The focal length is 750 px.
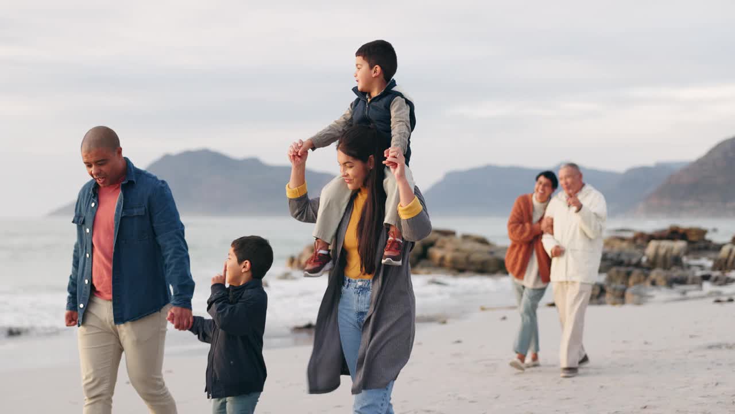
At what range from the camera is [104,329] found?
417 centimetres

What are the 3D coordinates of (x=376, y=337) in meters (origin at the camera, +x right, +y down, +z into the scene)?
(0.05, 0.67, 3.87)

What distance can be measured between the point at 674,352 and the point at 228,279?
20.1 feet

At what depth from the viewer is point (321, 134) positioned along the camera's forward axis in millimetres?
4270

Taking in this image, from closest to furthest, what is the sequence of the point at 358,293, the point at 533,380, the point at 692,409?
the point at 358,293, the point at 692,409, the point at 533,380

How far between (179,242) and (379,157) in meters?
1.22

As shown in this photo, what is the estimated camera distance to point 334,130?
431 centimetres

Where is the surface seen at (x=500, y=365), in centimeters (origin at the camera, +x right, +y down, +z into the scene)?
(145, 173, 822)

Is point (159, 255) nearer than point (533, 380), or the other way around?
point (159, 255)

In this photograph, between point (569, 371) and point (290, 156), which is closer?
point (290, 156)

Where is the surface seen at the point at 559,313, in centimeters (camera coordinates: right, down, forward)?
(196, 108, 768)

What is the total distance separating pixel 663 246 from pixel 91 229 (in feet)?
92.2

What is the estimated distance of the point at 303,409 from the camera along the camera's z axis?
652cm

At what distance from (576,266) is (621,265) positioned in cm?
2171

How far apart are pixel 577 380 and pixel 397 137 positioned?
4204 mm

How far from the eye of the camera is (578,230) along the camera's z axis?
24.3 feet

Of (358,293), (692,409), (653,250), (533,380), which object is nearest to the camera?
(358,293)

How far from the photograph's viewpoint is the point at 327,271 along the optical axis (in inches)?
160

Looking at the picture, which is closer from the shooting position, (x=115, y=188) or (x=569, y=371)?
(x=115, y=188)

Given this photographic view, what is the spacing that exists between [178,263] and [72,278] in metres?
0.68

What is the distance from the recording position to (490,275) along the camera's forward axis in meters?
26.3

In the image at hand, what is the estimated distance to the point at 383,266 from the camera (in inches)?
152

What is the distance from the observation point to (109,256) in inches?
164
